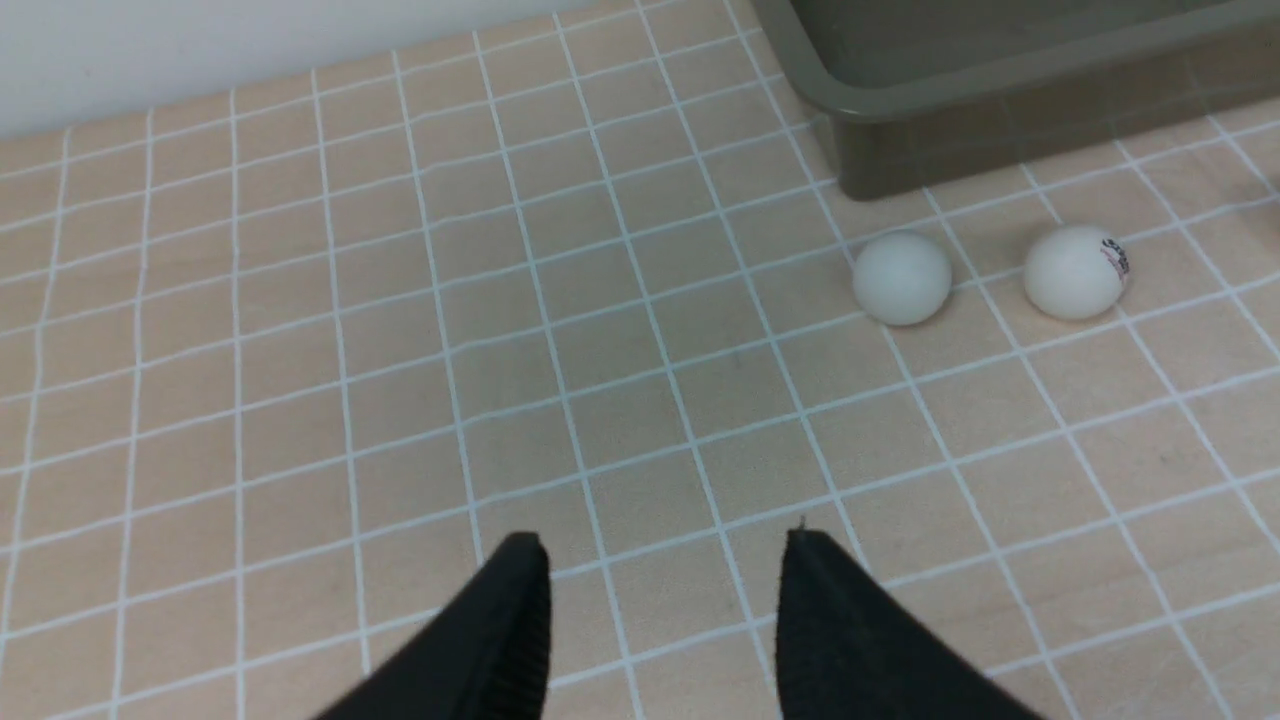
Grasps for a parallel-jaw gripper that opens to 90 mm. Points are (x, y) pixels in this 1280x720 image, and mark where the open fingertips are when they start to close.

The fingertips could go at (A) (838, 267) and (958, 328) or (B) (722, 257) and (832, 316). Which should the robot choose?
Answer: A

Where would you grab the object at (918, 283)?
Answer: [[808, 261], [994, 328]]

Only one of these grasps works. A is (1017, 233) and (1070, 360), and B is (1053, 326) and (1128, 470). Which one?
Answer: A

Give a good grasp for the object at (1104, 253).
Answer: [[994, 264], [1140, 320]]

